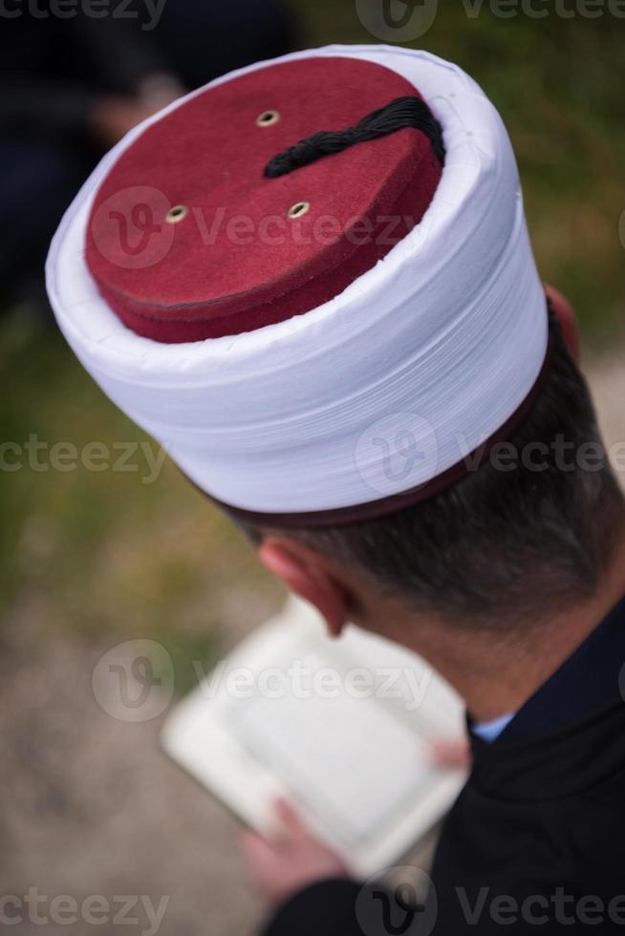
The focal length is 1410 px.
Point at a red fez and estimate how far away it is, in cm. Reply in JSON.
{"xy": [252, 215], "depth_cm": 63.9}
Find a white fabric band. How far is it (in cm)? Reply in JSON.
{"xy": [353, 348], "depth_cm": 60.6}
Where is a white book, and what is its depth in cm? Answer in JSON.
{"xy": [325, 735], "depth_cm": 114.3}
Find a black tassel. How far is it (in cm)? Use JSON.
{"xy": [360, 134], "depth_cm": 64.0}
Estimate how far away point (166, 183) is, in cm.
68.2
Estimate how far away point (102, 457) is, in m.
1.508
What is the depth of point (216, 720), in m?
1.171
